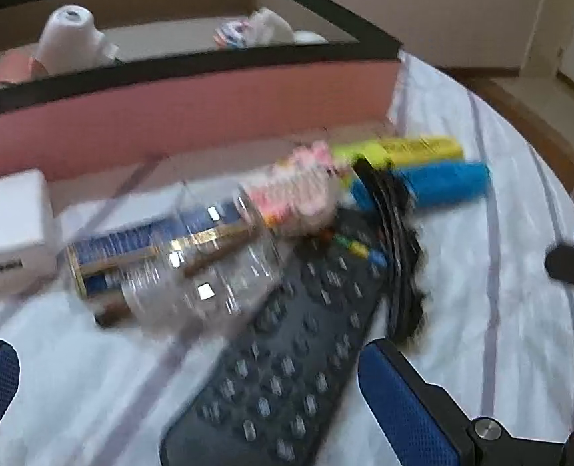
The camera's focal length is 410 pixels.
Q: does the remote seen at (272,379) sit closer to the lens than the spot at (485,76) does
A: yes
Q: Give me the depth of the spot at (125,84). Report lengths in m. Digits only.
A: 0.18
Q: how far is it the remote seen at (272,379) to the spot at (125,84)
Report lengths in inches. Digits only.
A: 6
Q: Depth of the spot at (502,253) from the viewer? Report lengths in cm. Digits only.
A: 21
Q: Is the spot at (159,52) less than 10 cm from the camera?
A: no
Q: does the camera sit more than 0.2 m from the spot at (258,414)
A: no
